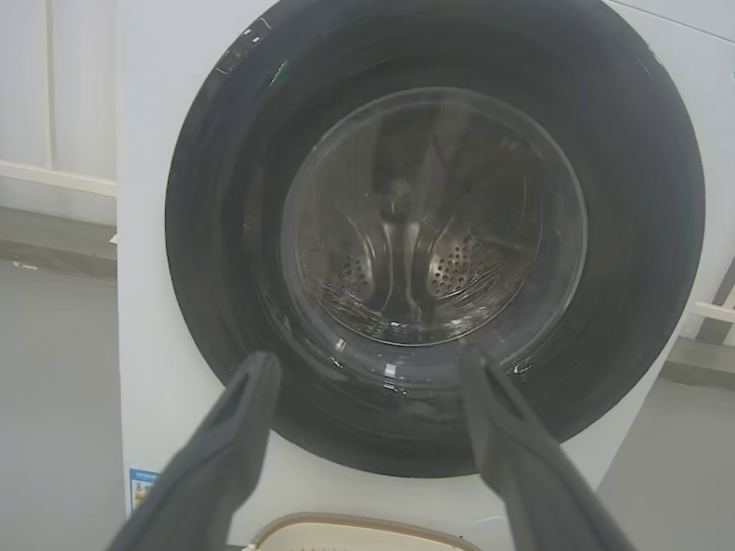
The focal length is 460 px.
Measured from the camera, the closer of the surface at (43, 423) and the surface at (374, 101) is the surface at (374, 101).
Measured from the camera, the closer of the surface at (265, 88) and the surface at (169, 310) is the surface at (265, 88).
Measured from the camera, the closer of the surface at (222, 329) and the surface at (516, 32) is the surface at (516, 32).
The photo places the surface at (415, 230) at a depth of 45.8 cm.
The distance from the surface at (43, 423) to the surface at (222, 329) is 52.4 cm.
